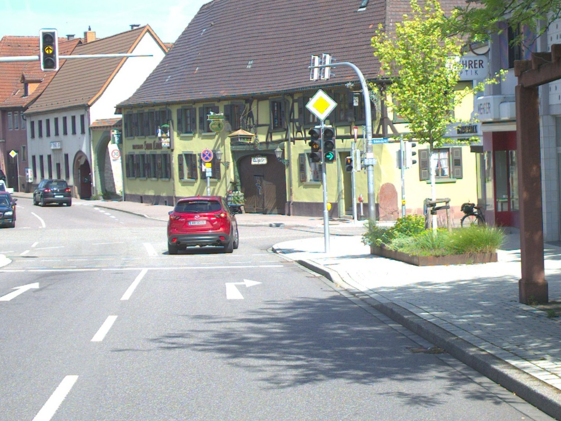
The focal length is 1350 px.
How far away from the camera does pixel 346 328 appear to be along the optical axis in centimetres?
1587

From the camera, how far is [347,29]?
66540mm

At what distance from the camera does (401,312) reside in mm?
17602

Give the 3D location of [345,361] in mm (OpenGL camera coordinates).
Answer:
(613, -1413, -12745)

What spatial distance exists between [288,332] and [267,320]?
1274mm

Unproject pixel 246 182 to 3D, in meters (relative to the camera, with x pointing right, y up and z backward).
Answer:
(-1.80, 1.46, -71.80)

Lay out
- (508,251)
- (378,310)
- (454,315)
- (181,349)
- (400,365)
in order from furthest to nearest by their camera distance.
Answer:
(508,251), (378,310), (454,315), (181,349), (400,365)

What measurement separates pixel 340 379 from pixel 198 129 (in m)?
64.1

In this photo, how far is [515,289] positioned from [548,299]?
7.80ft

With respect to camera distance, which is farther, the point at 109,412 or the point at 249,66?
the point at 249,66

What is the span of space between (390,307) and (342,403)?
850cm

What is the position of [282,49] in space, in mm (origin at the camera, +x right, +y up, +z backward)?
(125, 8306, -70104)

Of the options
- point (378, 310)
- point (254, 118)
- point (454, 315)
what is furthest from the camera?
point (254, 118)

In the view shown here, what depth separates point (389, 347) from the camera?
13888mm

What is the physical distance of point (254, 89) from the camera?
232ft

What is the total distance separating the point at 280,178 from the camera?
229 ft

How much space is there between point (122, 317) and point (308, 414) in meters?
7.84

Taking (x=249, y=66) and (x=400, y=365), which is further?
(x=249, y=66)

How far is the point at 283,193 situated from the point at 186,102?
10602mm

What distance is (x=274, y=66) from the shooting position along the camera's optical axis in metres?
69.8

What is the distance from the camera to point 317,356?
13.1 metres

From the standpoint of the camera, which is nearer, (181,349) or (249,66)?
(181,349)

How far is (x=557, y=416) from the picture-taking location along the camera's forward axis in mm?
9624
